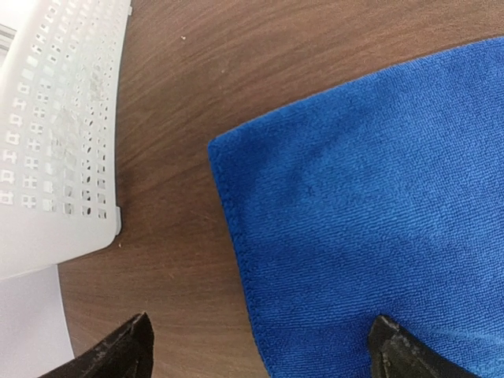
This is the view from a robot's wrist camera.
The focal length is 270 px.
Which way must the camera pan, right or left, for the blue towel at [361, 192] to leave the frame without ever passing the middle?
left
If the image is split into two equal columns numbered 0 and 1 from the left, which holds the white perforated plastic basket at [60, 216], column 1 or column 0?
column 0
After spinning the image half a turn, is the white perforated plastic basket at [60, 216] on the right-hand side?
yes
